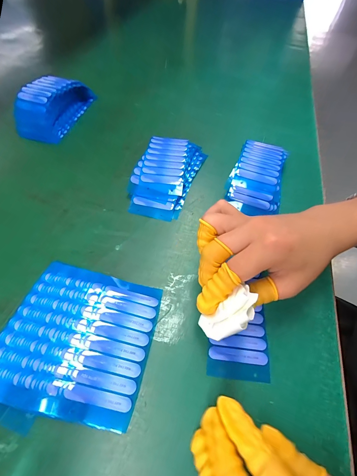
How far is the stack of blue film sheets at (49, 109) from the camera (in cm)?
38.9
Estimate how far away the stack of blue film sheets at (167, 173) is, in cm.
31.8
